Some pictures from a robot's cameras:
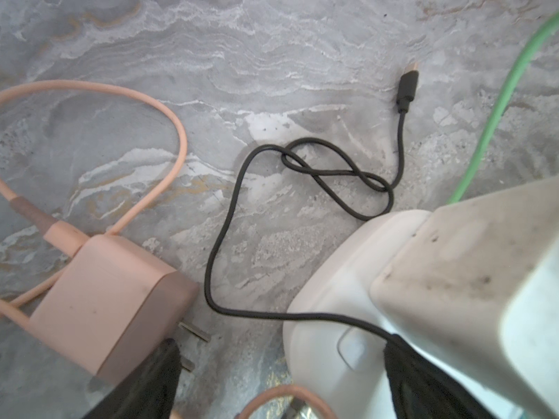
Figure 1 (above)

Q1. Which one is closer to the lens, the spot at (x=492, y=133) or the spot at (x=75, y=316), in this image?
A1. The spot at (x=75, y=316).

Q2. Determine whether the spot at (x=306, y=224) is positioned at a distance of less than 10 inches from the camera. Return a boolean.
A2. True

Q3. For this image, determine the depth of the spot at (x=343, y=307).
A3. 3.9 inches.

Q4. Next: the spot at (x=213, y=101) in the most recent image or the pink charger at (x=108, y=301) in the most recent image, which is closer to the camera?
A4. The pink charger at (x=108, y=301) in the most recent image.

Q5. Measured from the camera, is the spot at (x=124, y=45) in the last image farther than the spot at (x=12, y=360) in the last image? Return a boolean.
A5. True

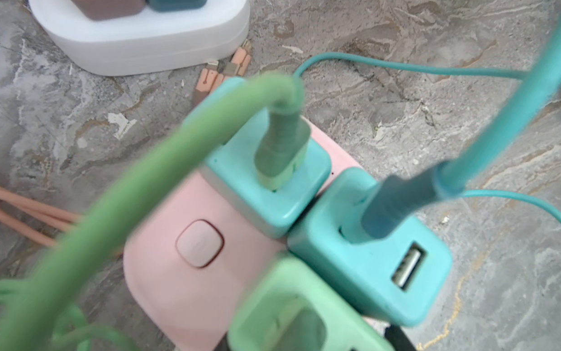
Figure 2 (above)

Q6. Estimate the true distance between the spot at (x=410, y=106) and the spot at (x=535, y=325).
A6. 5.4 inches.

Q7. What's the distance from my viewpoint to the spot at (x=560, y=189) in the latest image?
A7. 7.1 inches.

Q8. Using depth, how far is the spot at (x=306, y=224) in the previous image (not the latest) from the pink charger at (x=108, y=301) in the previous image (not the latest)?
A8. 3.7 inches.

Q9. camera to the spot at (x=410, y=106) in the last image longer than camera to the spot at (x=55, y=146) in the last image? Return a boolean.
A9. True

